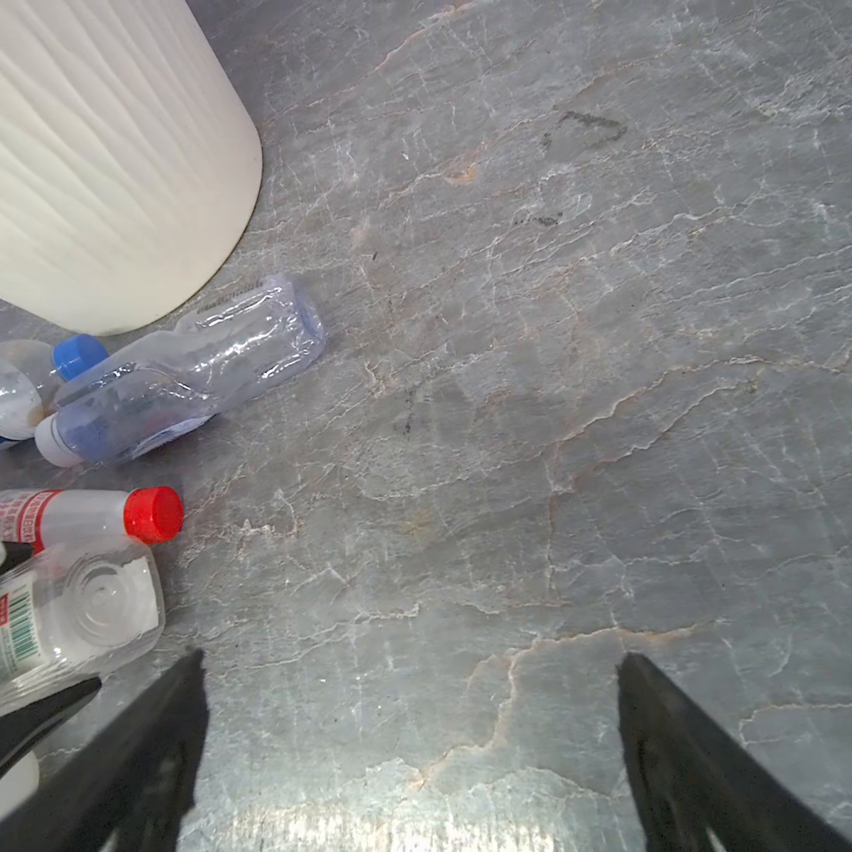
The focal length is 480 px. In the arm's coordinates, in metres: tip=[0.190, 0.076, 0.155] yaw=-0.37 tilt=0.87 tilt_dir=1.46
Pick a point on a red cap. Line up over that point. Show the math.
Red cap: at (155, 512)
Spot straight below the gripper: (497, 637)
Offset right in the picture ≈ -0.183 m
Offset up in the picture ≈ 0.061 m
Picture right, in the arm's axes = (cos(yaw), sin(yaw)) = (cos(-0.37), sin(-0.37)) = (0.932, -0.362)
Picture up, in the arm's axes = (-sin(yaw), cos(yaw)) = (0.362, 0.932)
Move = offset right × picture right + offset up × picture up = -0.183 × (0.932, -0.362) + 0.061 × (0.362, 0.932) = (-0.148, 0.123) m
Goal = tip + move = (0.190, 0.076) + (-0.148, 0.123) = (0.042, 0.199) m
Distance to move = √((-0.148)² + 0.123²) = 0.192 m
Lined up before moving (within 0.02 m)? 0.192 ≥ 0.02, so no
